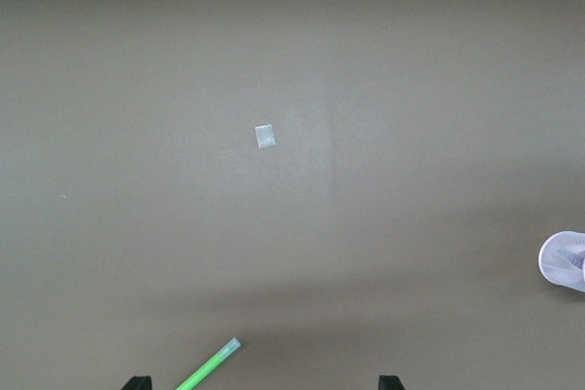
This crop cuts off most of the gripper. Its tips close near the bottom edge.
Under 0.64 m from my fingertips to the green pen?
A) Yes
B) No

A)

